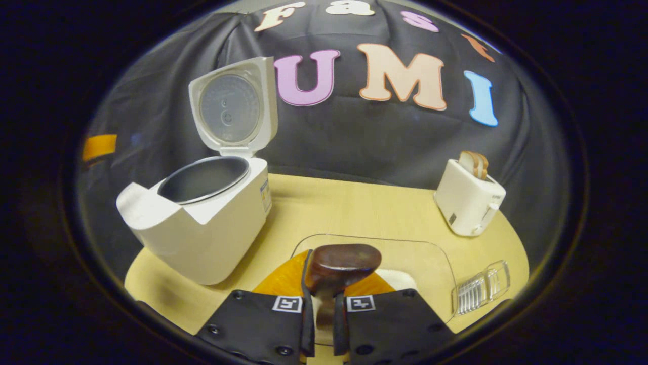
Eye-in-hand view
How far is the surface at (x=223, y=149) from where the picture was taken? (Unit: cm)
About 32.0 cm.
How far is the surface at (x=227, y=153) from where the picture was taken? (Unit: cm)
About 32.6 cm.
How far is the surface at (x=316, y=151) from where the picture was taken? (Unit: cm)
About 67.4 cm.
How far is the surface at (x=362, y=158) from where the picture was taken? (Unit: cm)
About 64.4 cm.
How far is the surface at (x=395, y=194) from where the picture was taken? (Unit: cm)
About 50.2 cm.
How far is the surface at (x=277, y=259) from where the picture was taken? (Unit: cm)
About 27.3 cm.
